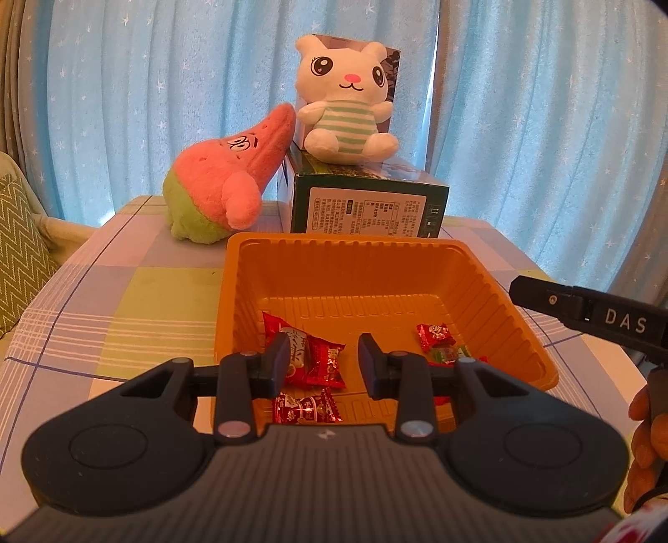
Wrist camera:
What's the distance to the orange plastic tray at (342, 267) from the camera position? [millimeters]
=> 330
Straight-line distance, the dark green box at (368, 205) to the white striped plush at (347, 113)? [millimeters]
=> 114
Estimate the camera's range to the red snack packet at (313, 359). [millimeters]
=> 248
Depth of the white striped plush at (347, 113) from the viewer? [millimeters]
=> 338
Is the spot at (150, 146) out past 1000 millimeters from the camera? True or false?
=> false
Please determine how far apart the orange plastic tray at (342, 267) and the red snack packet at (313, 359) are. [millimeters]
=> 114
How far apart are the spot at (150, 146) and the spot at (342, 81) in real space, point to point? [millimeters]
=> 614
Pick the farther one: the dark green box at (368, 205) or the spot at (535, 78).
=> spot at (535, 78)
